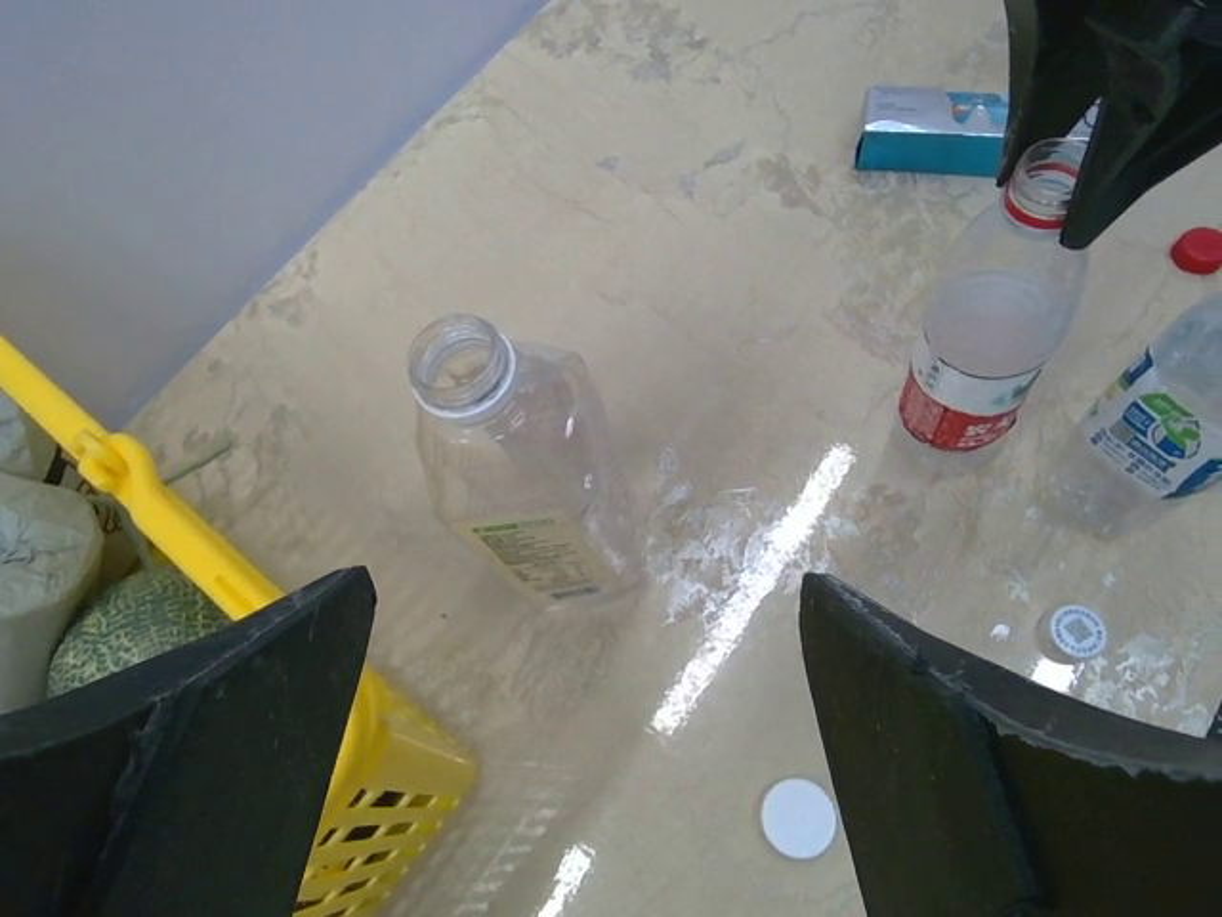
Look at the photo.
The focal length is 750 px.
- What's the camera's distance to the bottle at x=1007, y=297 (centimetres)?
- 31.7 centimetres
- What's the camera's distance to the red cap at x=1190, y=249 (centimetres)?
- 49.3 centimetres
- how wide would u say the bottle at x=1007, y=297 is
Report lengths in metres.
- 0.057 metres
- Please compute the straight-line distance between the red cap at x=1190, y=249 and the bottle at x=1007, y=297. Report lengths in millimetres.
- 287 millimetres
